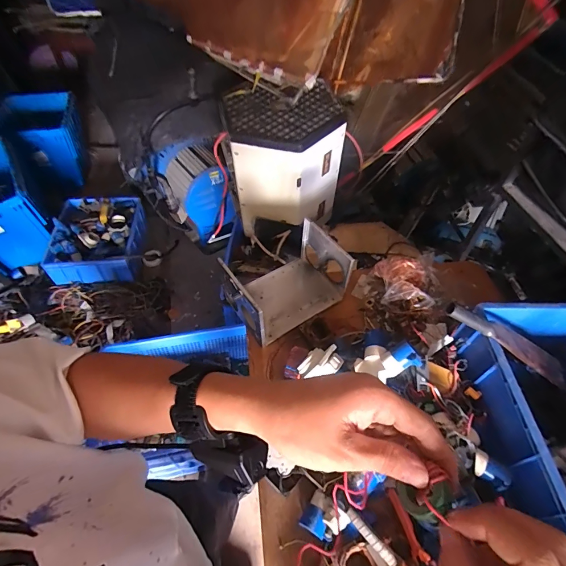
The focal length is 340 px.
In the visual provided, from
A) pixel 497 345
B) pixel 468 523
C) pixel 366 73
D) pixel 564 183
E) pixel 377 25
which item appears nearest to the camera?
pixel 468 523

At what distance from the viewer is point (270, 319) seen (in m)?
1.022

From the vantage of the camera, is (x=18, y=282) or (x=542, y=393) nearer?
(x=542, y=393)

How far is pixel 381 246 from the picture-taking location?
1609 mm

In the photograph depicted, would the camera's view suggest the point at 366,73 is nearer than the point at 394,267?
No

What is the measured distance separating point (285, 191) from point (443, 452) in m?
1.325

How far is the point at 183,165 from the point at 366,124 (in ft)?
3.326

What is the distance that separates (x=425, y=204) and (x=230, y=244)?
3.540ft

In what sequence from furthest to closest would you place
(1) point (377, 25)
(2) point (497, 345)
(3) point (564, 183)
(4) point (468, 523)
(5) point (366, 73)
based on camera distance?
(5) point (366, 73) → (1) point (377, 25) → (3) point (564, 183) → (2) point (497, 345) → (4) point (468, 523)

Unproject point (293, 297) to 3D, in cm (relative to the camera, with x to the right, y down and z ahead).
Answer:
(3.3, 4.5, 106.6)

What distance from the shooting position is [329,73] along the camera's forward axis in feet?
5.184

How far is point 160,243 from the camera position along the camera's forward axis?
2058 millimetres

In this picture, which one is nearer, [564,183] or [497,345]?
[497,345]

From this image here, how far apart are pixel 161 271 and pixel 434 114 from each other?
1635 mm

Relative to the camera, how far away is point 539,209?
1.066m

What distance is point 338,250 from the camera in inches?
39.66

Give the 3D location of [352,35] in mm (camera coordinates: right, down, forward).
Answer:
(322, -1144, 1587)

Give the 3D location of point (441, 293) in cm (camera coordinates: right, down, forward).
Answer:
(49.1, 3.3, 106.9)

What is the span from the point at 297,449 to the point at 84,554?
18.0 centimetres

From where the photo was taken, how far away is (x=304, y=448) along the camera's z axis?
215mm

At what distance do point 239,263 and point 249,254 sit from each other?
26.4 centimetres

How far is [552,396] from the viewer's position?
2.582 feet

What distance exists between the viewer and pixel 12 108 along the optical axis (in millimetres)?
2077
